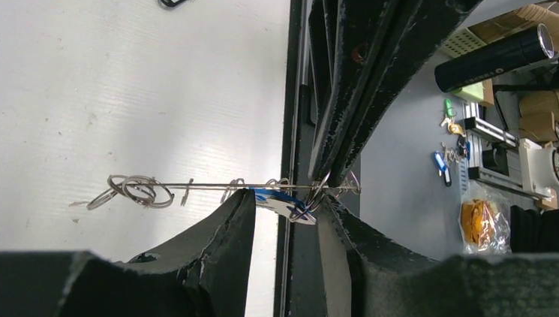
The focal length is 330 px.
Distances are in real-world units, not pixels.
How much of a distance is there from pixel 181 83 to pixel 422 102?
526mm

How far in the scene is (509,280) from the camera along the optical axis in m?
0.03

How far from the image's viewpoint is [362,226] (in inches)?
3.83

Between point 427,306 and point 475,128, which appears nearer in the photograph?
point 427,306

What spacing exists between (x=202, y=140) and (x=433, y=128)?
529 mm

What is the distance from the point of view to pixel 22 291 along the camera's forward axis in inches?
1.25

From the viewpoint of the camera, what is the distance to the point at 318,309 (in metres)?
0.46

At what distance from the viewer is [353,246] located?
8.1cm

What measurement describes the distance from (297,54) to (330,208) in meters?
0.44

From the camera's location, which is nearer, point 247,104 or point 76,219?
point 76,219

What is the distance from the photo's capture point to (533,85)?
303.4 cm

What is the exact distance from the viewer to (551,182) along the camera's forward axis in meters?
0.88

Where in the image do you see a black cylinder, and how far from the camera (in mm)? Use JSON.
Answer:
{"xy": [491, 57], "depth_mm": 651}

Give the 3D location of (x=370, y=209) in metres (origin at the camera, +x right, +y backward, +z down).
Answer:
(0.155, -0.550, 0.086)

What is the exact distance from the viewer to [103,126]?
34.3cm

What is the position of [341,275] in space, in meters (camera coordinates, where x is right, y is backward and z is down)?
(0.017, -0.088, 0.032)

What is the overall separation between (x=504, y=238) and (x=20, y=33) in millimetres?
897

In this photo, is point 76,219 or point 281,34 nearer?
point 76,219
